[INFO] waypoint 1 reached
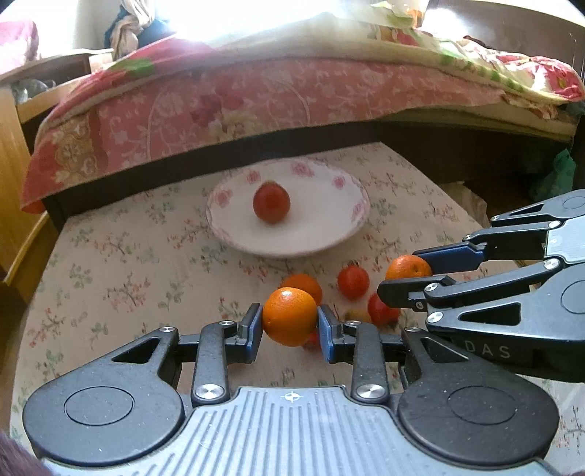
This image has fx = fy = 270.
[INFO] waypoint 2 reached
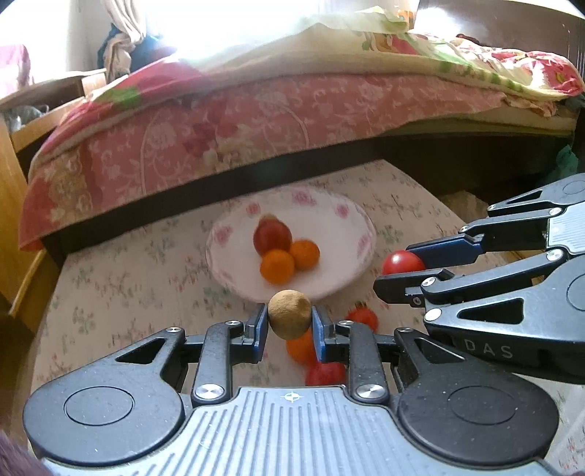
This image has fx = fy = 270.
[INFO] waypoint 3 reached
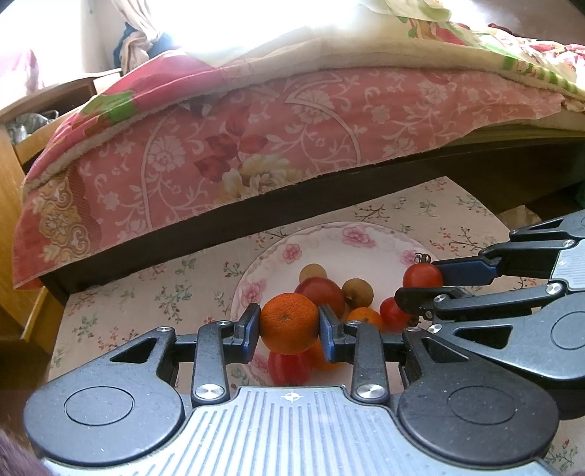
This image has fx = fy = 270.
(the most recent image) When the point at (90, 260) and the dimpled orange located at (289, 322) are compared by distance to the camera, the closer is the dimpled orange located at (289, 322).
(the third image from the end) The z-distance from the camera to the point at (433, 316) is 0.099 m.
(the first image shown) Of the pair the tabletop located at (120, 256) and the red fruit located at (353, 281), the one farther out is the tabletop.
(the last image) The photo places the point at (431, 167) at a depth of 0.322 m.
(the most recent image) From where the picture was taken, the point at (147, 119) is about 0.241 m away.
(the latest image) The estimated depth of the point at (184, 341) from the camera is 0.095 m.
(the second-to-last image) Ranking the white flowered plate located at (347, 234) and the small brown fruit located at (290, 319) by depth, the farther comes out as the white flowered plate.
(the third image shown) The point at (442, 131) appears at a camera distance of 0.290 m.
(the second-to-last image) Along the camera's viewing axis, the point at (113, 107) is 0.272 m out.
